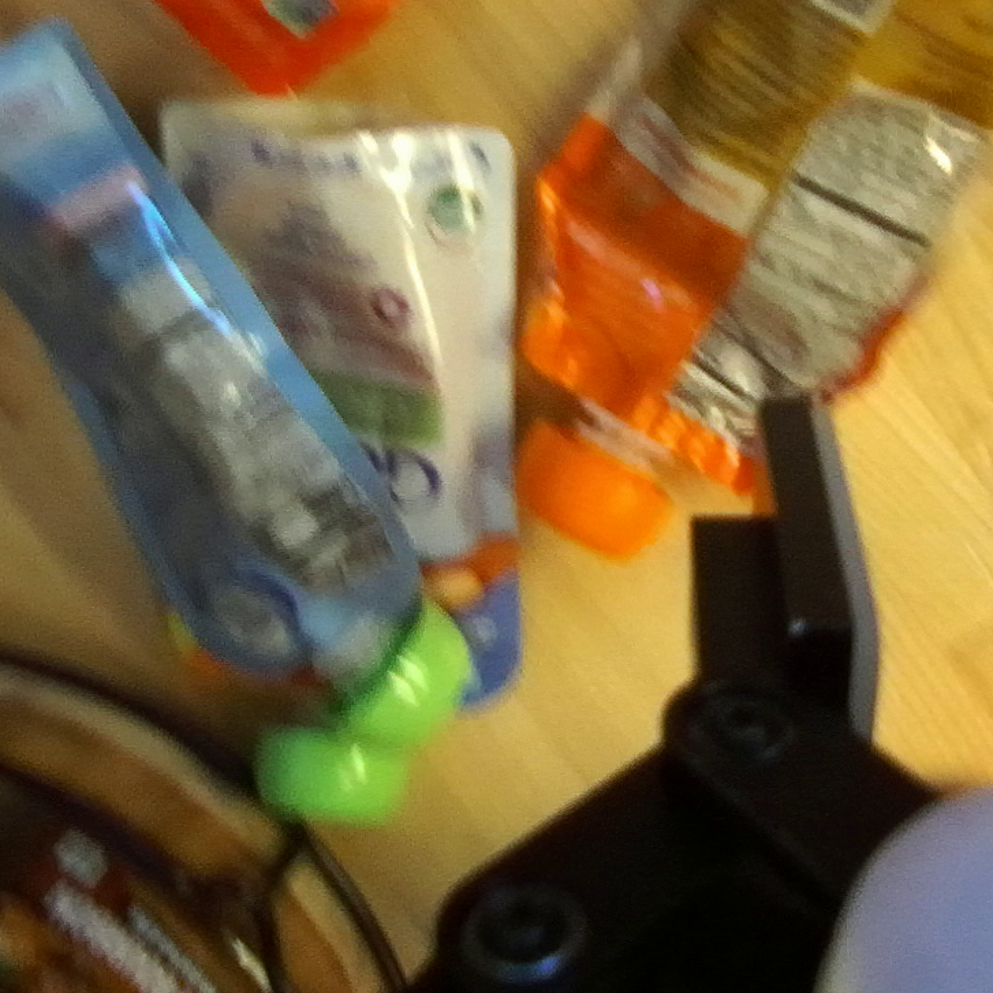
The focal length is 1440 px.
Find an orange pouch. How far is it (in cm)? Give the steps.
Location: (768, 163)
Endpoints: (621, 63), (924, 274)
Apparent size = √((924 − 621)² + (274 − 63)²) = 369 px
Physical size ≈ 7.3 cm
Distance = focal length × physical size / apparent size = 1440 × 7.3 / 369 = 28.5 cm
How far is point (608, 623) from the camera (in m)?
0.317
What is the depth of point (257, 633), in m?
0.302
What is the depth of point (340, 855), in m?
0.334
